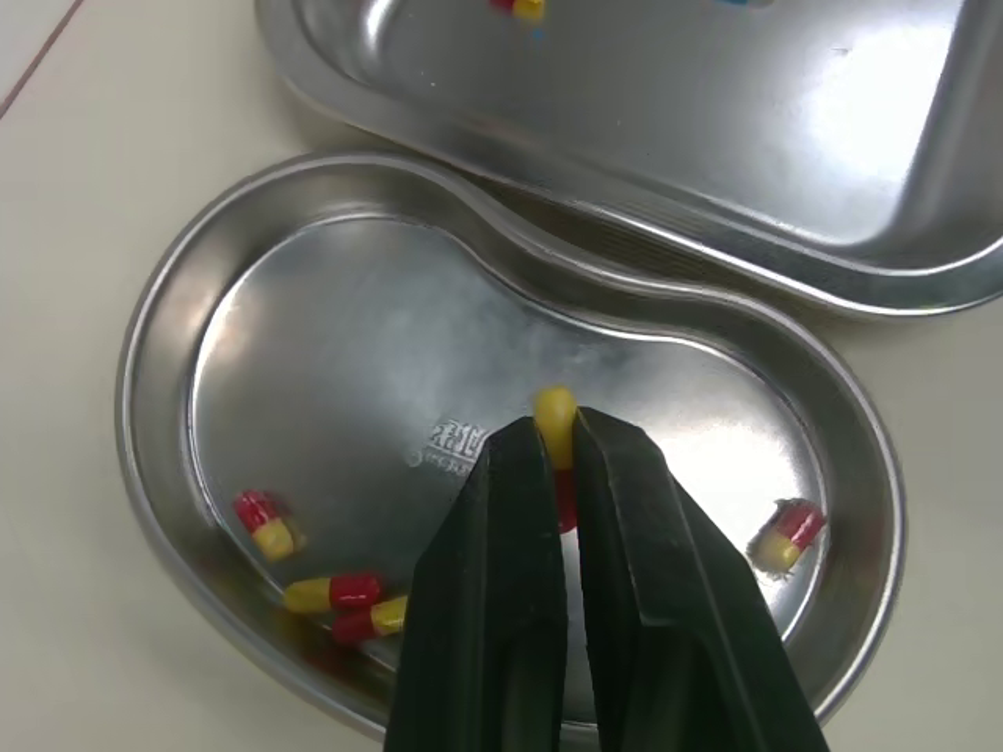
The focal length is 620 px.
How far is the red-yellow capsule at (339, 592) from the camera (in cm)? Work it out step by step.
Physical size ≈ 2.2 cm
Edge pixels: (283, 599), (381, 588)
Size in pixels = √((381 − 283)² + (599 − 588)²) = 99 px
Distance = focal length × physical size ÷ size in pixels = 620 × 2.2 ÷ 99 = 13.8 cm
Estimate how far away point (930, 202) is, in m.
0.15
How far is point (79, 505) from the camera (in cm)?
14.8
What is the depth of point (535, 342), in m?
0.15
